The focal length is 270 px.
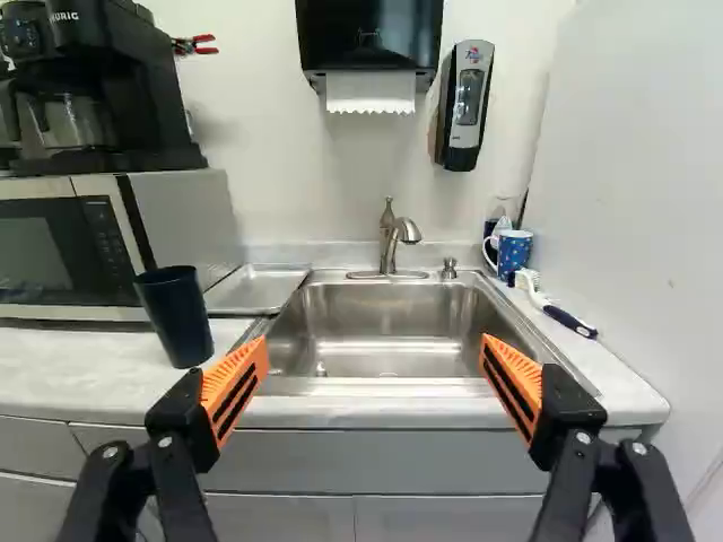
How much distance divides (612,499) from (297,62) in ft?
3.240

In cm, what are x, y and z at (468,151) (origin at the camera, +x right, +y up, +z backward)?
(25.7, 36.1, -73.0)

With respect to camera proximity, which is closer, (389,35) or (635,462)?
(635,462)

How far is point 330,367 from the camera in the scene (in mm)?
777

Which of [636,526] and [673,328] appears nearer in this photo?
[636,526]

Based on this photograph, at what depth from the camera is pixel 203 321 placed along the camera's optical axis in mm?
477

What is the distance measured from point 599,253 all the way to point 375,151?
0.630 m

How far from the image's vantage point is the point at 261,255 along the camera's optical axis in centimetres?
92.6

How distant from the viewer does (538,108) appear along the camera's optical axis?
75.3 cm

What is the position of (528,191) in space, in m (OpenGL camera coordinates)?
(0.460, 0.278, -0.799)

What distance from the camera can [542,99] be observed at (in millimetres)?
745

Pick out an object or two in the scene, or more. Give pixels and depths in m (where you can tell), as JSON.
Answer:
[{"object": "dark cup", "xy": [176, 317], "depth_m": 0.443}, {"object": "microwave", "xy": [191, 221], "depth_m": 0.642}, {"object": "patterned mug", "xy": [515, 255], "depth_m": 0.762}, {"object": "faucet", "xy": [392, 241]}, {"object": "tray", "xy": [258, 291], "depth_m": 0.761}, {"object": "sink", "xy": [385, 313], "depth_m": 0.845}]

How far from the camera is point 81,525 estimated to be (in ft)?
0.251

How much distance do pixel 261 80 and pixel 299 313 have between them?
667 millimetres

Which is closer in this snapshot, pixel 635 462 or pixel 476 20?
pixel 635 462

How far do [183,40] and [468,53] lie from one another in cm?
68.8

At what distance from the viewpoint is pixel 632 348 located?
1.506 feet

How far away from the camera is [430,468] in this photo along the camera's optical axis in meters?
0.431
